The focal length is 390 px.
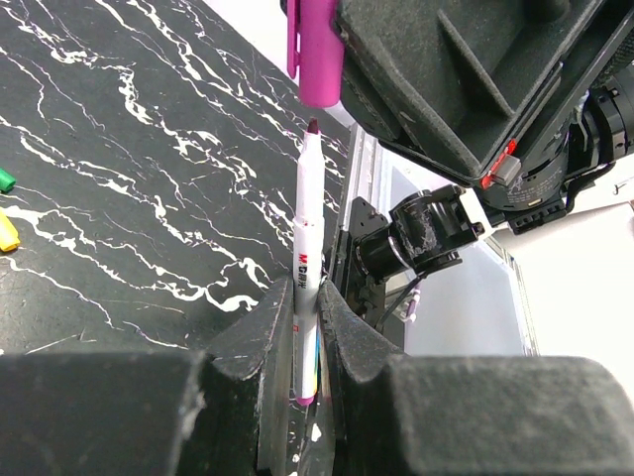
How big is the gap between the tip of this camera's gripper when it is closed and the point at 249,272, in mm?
239

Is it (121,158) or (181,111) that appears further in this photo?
(181,111)

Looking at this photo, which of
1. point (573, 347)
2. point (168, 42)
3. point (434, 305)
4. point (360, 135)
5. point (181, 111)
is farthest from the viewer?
point (573, 347)

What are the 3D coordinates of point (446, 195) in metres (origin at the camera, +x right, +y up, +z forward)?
(0.144, 0.047, 0.412)

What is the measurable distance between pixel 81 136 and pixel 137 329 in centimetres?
16.8

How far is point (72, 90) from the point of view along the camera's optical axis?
0.332 meters

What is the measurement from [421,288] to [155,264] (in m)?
0.408

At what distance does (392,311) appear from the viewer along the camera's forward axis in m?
0.511

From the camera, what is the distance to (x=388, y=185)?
64.6 centimetres

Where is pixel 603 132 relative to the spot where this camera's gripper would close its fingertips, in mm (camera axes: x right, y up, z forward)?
(157, 76, 53)

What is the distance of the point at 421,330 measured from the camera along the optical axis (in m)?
0.545

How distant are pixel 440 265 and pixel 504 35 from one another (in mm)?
315

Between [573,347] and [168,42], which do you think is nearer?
[168,42]

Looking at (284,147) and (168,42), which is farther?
(284,147)

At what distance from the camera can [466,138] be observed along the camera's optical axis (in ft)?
0.440

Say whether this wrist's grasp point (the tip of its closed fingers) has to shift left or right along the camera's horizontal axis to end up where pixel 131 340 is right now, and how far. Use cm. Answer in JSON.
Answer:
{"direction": "left", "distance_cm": 12.8}

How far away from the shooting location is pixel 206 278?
0.345 m

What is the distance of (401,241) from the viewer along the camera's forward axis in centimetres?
45.6

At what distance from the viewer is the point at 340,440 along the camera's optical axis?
0.061m

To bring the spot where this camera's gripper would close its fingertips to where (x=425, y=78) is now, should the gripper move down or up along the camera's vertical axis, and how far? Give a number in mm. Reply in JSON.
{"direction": "up", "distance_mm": 66}

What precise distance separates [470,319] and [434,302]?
4.22 inches

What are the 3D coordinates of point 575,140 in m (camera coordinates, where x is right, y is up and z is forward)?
(0.155, 0.059, 0.225)

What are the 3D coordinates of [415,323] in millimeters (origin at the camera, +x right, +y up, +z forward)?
(147, -116, 541)

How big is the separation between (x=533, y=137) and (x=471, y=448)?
145 millimetres

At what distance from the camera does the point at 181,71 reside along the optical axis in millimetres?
431

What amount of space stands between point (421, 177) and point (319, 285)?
26.16 inches

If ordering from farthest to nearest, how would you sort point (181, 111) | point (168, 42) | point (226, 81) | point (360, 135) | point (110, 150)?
point (360, 135) → point (226, 81) → point (168, 42) → point (181, 111) → point (110, 150)
